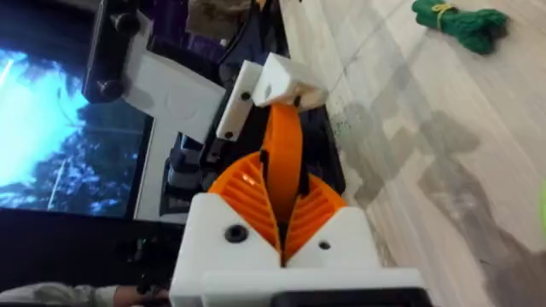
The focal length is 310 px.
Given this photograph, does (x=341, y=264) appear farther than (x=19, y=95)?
No

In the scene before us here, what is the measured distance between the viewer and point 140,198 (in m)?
2.258

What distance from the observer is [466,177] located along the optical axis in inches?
10.24

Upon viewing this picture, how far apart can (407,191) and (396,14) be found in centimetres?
22.1

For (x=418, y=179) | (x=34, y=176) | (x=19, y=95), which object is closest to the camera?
(x=418, y=179)

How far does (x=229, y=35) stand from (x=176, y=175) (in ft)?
3.558

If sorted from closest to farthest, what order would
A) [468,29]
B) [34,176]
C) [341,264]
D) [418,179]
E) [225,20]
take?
[341,264] → [468,29] → [418,179] → [225,20] → [34,176]

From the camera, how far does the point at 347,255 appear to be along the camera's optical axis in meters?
0.135

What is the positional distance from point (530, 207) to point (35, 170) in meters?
2.834

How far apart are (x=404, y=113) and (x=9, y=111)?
117.84 inches

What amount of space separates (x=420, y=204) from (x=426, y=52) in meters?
0.158

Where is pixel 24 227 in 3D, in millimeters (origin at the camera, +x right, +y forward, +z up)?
(-1018, 1257, -317)

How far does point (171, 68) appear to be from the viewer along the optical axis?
0.920 ft

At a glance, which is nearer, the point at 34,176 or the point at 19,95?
the point at 34,176

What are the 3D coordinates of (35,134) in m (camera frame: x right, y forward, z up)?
(-1.833, 2.368, 0.110)

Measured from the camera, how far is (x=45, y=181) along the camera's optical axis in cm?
227.1

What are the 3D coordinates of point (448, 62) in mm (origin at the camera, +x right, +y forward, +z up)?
(164, 299, 83)

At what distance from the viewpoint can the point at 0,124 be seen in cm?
232.8

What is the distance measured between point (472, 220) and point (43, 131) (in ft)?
9.515

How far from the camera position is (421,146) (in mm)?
310

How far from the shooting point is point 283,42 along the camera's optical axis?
76.2 cm

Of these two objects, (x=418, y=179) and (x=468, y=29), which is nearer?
(x=468, y=29)

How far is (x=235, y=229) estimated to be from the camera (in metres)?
0.139
